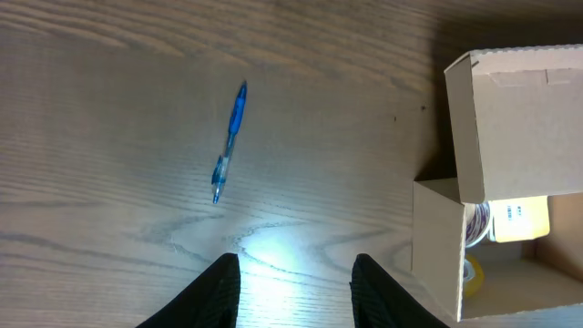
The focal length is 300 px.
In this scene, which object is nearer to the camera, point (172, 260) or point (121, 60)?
point (121, 60)

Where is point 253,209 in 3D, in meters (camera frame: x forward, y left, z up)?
(0.370, 0.049, -0.055)

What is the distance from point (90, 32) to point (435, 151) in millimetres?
425

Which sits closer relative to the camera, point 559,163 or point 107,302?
point 559,163

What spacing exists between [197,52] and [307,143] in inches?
6.38

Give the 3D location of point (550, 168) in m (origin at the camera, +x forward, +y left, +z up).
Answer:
(0.304, -0.267, -0.004)

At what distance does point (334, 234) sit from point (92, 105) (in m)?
0.325

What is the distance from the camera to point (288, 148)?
1.180 ft

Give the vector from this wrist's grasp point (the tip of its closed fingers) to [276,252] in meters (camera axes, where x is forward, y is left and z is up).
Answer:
(0.289, 0.021, -0.081)

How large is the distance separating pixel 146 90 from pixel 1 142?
0.551ft

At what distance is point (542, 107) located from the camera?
307 mm

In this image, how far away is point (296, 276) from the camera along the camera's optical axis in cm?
39.4

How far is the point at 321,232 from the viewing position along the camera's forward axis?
1.265ft

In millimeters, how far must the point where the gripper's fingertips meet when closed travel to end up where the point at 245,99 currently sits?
271

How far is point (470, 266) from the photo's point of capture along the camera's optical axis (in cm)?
36.1

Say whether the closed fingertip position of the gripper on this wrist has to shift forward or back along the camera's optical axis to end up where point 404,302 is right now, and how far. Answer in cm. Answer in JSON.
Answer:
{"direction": "back", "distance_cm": 3.2}

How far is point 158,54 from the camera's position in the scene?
0.323m

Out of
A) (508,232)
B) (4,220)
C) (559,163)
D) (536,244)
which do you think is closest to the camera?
(559,163)

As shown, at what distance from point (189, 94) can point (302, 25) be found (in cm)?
15.0

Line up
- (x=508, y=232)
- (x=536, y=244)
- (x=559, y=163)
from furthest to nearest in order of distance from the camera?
(x=536, y=244) → (x=508, y=232) → (x=559, y=163)

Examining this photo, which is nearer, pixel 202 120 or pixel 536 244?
pixel 202 120

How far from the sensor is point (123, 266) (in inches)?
14.39

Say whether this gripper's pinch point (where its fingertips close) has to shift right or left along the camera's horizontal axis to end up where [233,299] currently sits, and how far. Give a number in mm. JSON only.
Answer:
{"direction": "left", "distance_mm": 17}

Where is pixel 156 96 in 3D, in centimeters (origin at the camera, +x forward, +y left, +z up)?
(33.2, 15.4, 7.7)

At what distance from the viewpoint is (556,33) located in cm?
36.7

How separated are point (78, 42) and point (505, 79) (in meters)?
0.450

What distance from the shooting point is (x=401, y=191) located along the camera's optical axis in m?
0.386
